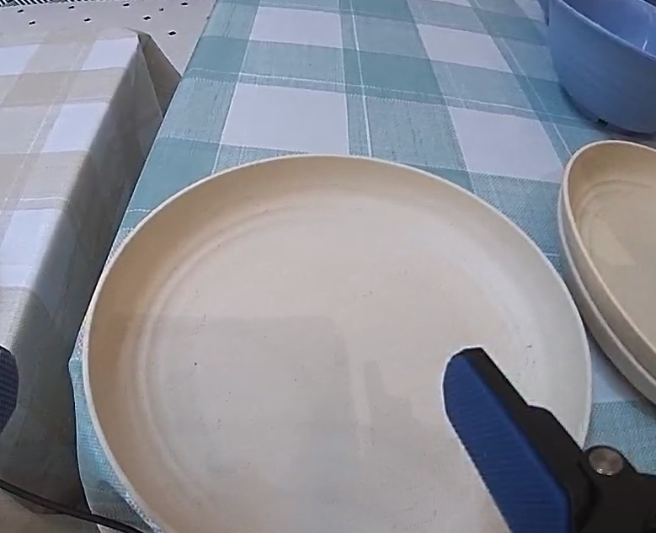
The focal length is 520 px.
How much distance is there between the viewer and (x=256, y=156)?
34.2 cm

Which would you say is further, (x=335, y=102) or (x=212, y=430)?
(x=335, y=102)

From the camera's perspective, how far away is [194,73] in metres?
0.41

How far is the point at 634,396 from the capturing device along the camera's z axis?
0.24 metres

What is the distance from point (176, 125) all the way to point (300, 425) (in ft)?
0.80

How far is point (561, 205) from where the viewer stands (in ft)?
0.92

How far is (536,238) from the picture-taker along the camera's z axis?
322mm

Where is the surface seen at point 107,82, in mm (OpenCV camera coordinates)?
(-276, -230, 564)

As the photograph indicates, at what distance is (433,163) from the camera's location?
361 mm

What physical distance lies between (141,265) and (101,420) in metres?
0.09

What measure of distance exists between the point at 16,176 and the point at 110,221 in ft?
0.40

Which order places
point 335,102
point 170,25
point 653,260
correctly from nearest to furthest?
1. point 653,260
2. point 335,102
3. point 170,25

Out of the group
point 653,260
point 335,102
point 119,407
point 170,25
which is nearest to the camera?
point 119,407

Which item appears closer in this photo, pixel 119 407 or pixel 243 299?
pixel 119 407

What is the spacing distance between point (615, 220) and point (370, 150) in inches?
7.55

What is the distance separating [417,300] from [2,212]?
0.38m

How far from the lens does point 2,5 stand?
5.818 feet

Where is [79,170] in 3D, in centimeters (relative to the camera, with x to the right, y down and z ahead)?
(-24.8, -9.3, 45.6)

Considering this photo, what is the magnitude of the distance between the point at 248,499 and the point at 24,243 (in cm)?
31.8

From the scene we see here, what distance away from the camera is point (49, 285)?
0.38 metres

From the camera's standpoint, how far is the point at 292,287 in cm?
26.2

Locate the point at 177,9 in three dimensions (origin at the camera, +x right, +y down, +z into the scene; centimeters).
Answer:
(-61.3, -107.9, 186.5)

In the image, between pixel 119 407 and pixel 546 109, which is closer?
pixel 119 407
